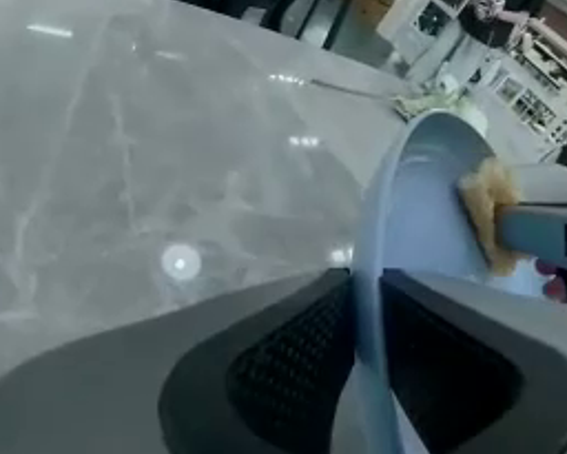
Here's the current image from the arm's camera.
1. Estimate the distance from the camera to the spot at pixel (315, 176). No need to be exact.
Somewhere near 343 millimeters.
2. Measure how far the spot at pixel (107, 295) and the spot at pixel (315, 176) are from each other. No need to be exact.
My estimate is 215 millimeters.
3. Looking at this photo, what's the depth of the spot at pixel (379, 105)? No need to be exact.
It's roughly 494 millimeters from the lens.
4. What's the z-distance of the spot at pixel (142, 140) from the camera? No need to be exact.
The depth is 275 millimeters.
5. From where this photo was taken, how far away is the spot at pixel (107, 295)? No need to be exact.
That's 209 millimeters.
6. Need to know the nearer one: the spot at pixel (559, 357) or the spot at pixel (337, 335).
I'd say the spot at pixel (559, 357).
